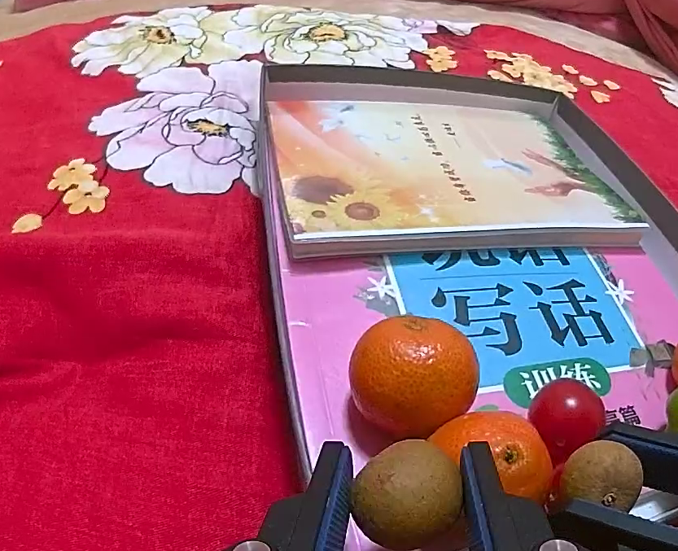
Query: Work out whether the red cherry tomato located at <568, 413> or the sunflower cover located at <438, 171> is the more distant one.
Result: the sunflower cover
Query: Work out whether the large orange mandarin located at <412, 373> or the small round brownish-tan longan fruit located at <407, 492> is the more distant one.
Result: the large orange mandarin
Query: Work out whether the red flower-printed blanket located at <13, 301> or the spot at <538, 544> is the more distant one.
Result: the red flower-printed blanket located at <13, 301>
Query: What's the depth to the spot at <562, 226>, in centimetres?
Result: Depth: 23.5 centimetres.
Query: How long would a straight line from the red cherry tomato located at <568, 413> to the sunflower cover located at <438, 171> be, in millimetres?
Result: Roughly 159 millimetres.
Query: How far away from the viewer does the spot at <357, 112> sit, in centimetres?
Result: Estimated at 30.5 centimetres.
